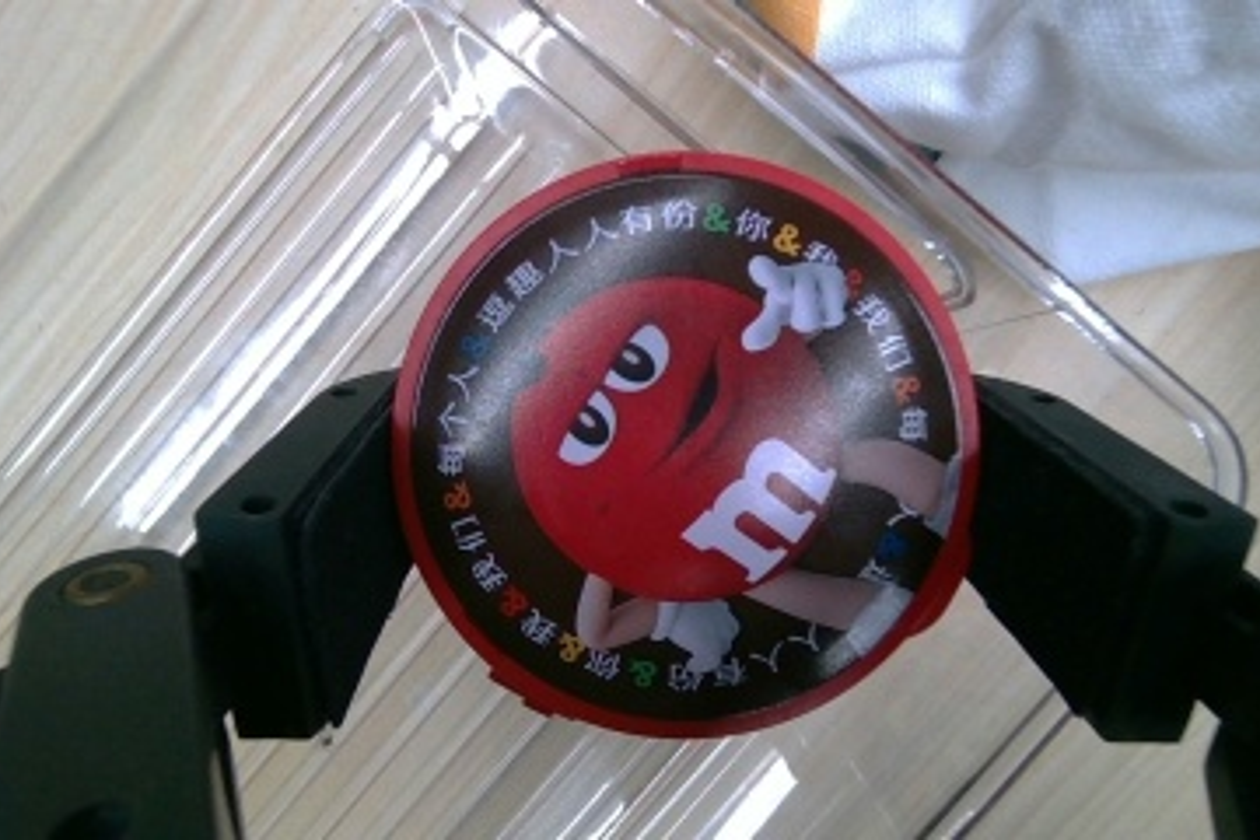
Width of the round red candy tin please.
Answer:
0.056 m
